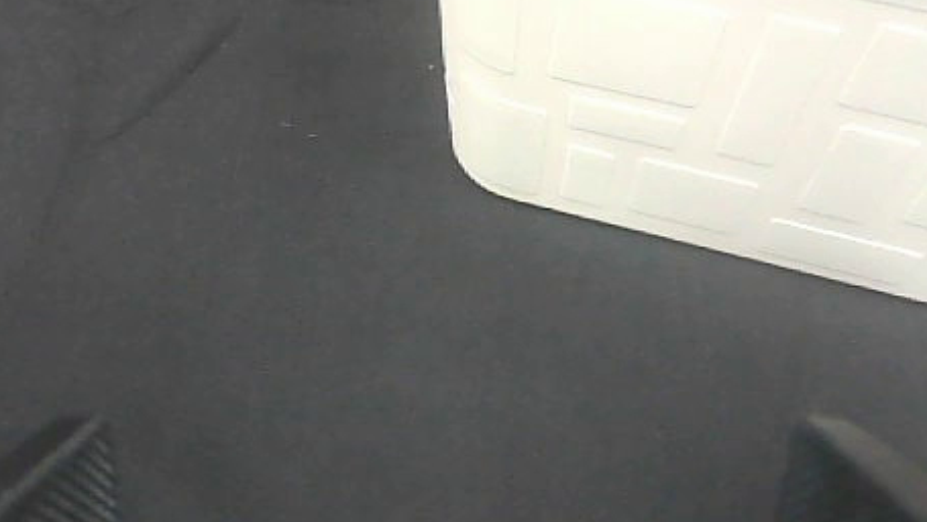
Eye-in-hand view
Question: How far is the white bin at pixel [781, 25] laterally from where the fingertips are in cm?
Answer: right: 9.2 centimetres

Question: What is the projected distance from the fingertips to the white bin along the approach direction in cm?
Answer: 16.9 centimetres

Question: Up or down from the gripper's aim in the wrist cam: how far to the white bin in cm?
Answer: up: 2.5 centimetres

